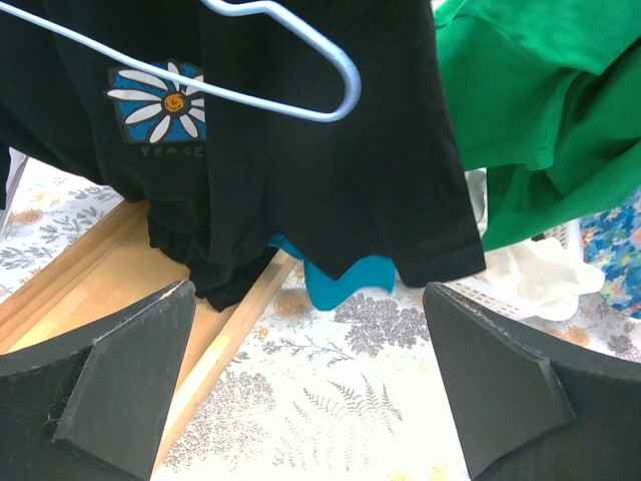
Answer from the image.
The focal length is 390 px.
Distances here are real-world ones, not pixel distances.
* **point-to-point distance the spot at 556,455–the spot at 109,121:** 31.3 cm
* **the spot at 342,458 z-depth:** 41.7 cm
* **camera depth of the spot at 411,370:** 48.5 cm
